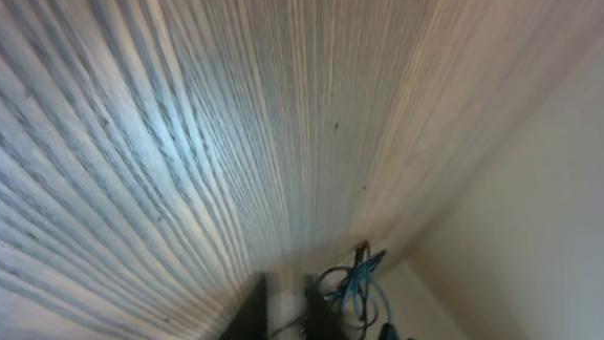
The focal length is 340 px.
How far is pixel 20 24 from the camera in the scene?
7.8cm

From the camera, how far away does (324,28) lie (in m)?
0.14

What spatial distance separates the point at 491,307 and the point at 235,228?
3.052 feet

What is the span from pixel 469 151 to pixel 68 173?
459 mm

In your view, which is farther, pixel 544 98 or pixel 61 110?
pixel 544 98

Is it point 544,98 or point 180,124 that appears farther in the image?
point 544,98

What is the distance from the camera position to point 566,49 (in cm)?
35.7

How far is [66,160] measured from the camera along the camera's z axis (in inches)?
4.43

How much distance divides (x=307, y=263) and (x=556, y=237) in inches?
20.24

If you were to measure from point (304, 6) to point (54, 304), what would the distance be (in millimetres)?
192

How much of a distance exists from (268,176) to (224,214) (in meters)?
0.04

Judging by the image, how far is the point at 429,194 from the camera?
53.1 cm

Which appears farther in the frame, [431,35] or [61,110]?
[431,35]

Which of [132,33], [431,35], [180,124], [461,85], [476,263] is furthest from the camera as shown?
[476,263]

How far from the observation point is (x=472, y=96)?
0.30 metres

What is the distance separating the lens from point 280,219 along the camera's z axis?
26.1 cm

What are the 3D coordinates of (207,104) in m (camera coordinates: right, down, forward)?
(-0.037, -0.025, 0.130)

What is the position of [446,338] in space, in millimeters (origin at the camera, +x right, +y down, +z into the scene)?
(452, 529, 1076)

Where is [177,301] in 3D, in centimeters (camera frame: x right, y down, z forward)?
(-10.0, 10.5, 26.9)

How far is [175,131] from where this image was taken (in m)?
0.13

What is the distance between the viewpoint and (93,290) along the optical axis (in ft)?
0.60

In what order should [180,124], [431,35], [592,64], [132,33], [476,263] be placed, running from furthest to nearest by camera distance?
[476,263] > [592,64] > [431,35] > [180,124] > [132,33]

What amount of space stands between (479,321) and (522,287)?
26.8 centimetres
